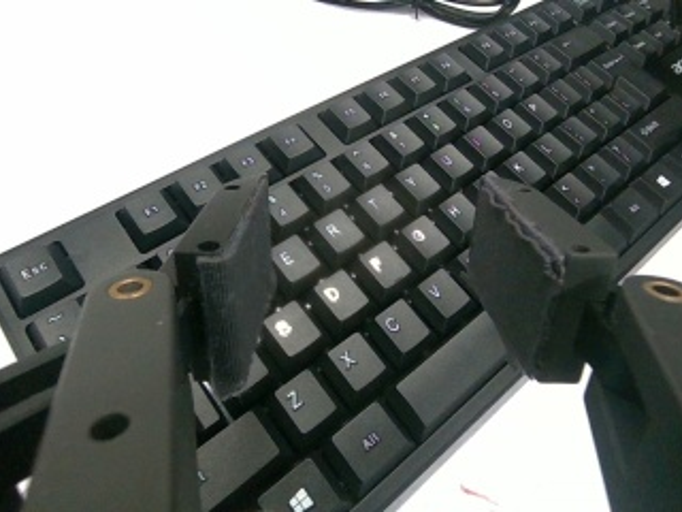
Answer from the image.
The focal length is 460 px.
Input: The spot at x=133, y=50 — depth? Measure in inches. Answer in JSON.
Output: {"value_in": 8.6}
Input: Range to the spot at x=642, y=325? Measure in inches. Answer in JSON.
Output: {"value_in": 2.7}
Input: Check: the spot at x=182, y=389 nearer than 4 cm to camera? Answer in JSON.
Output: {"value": false}
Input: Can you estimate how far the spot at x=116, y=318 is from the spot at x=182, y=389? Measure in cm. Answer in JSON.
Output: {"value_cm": 1.7}
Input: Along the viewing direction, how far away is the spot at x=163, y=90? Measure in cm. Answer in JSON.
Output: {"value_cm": 20.8}
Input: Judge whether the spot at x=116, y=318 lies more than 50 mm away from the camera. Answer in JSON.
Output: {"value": true}
